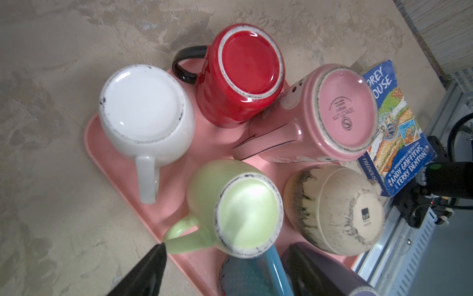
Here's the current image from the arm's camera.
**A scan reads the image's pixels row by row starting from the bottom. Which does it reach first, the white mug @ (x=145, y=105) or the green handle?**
The green handle.

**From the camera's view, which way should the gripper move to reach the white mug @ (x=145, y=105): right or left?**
Left.

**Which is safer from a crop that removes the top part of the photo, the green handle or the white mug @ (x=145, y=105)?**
The green handle.

